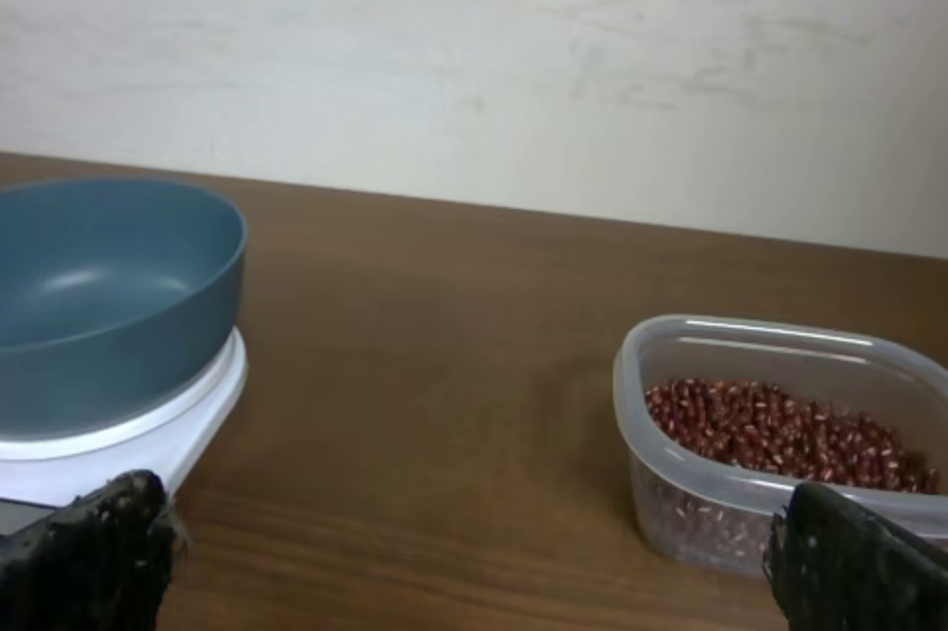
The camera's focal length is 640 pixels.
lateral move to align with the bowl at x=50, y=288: 25 cm left
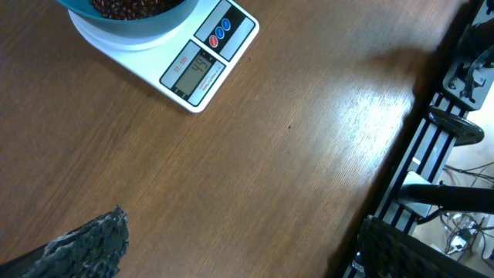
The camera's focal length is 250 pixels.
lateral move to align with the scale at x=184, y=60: 8 cm left
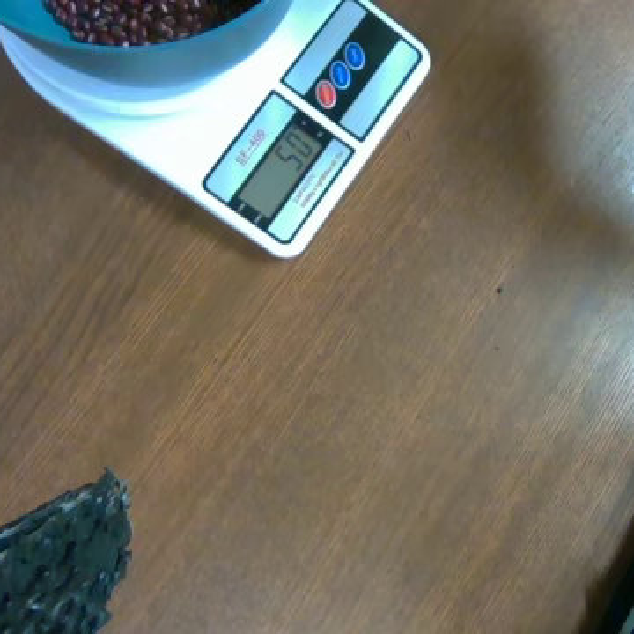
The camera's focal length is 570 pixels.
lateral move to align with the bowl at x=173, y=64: 10 cm left
